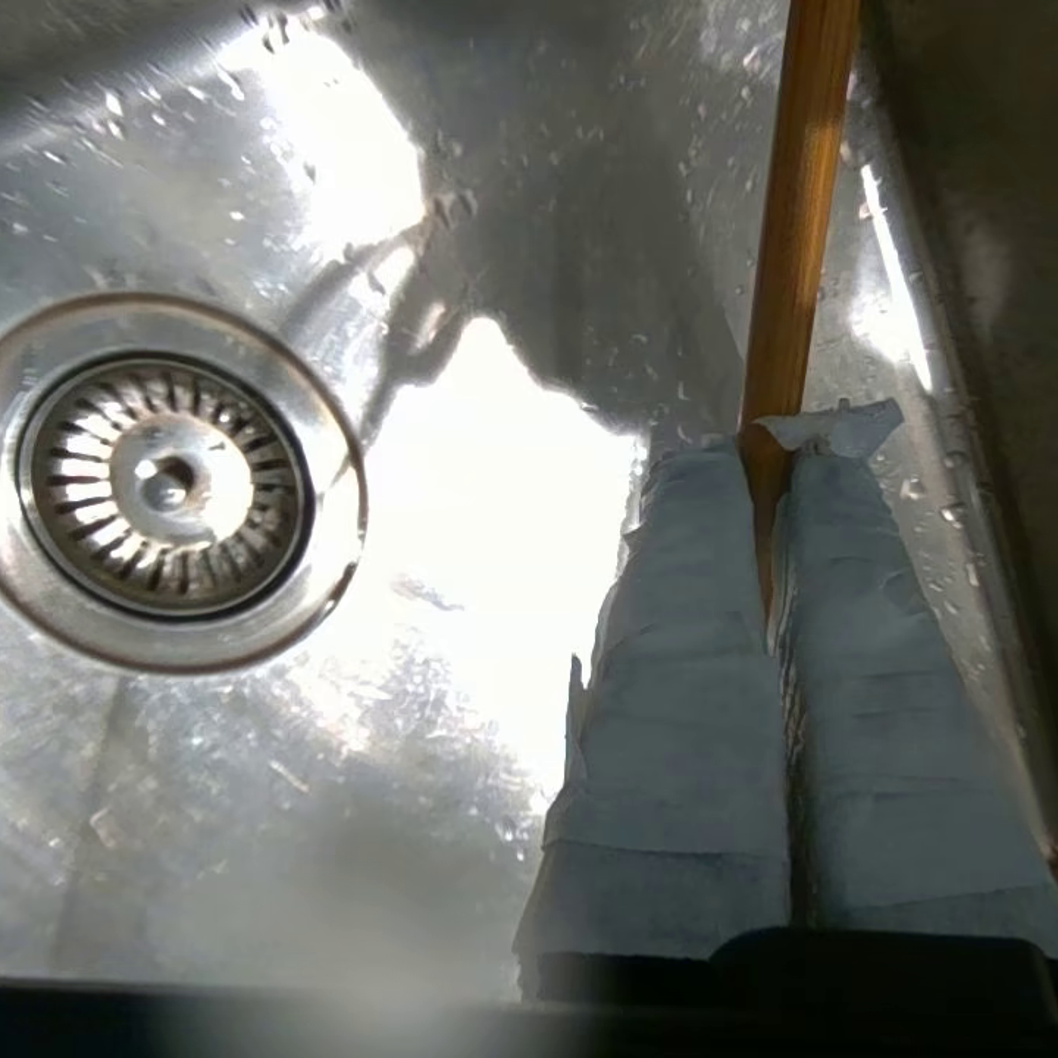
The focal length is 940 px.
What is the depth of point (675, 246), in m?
0.286
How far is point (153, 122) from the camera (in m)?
0.268
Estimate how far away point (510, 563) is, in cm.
30.9
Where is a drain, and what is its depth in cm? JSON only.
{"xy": [152, 482], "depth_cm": 29.7}
